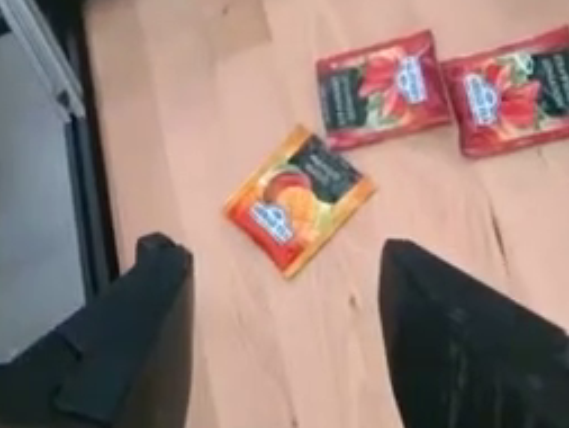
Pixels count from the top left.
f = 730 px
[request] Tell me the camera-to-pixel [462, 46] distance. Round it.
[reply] roughly 46 cm
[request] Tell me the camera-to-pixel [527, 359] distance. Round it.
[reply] roughly 7 cm
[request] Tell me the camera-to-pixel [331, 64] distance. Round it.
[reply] roughly 48 cm
